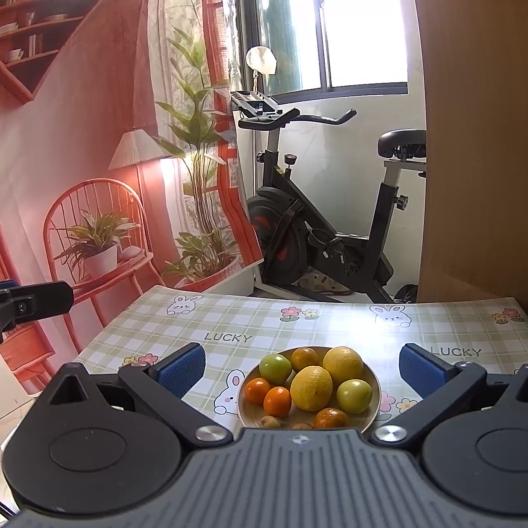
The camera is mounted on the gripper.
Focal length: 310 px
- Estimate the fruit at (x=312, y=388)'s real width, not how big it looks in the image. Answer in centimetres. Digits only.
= 5.4
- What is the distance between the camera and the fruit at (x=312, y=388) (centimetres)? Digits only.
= 35.4
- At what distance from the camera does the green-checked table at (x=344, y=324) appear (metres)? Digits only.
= 0.554
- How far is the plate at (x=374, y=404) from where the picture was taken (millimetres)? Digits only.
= 359
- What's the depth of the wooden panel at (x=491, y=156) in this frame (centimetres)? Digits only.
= 48.7
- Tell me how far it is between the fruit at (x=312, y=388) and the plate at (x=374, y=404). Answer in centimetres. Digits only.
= 8.6
